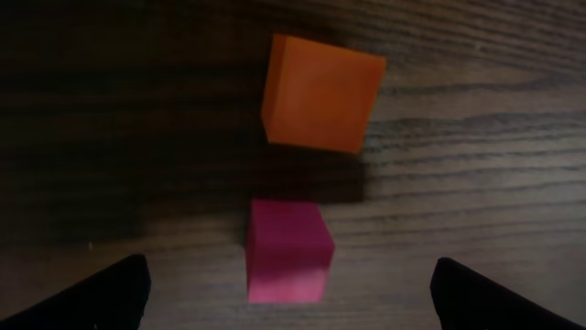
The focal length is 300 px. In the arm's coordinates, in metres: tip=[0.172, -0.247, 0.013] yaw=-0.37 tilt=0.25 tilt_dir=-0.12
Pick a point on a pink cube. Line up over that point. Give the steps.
Pink cube: pixel (289, 244)
Spot straight below the gripper: (287, 275)
Error right in the image ≈ 0.002 m
Error up in the image ≈ 0.012 m
Image right, in the arm's axes = (cos(yaw), sin(yaw)) = (cos(-0.37), sin(-0.37)) = (0.932, -0.362)
Image up, in the arm's axes = (-sin(yaw), cos(yaw)) = (0.362, 0.932)
Move = error right × image right + error up × image up = 0.002 × (0.932, -0.362) + 0.012 × (0.362, 0.932) = (0.006, 0.010) m
Target = tip + move = (0.172, -0.247) + (0.006, 0.010) = (0.178, -0.237) m
Length of the move = √(0.006² + 0.010²) = 0.012 m
Lined up to begin with (within 0.02 m)? 0.012 < 0.02, so yes
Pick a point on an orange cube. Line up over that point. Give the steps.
Orange cube: pixel (324, 78)
Spot straight below the gripper: (287, 275)
Error right in the image ≈ 0.009 m
Error up in the image ≈ 0.062 m
Image right, in the arm's axes = (cos(yaw), sin(yaw)) = (cos(-0.37), sin(-0.37)) = (0.932, -0.362)
Image up, in the arm's axes = (-sin(yaw), cos(yaw)) = (0.362, 0.932)
Move = error right × image right + error up × image up = 0.009 × (0.932, -0.362) + 0.062 × (0.362, 0.932) = (0.031, 0.055) m
Target = tip + move = (0.172, -0.247) + (0.031, 0.055) = (0.203, -0.192) m
Length of the move = √(0.031² + 0.055²) = 0.063 m
Lined up to begin with (within 0.02 m)? 0.063 ≥ 0.02, so no
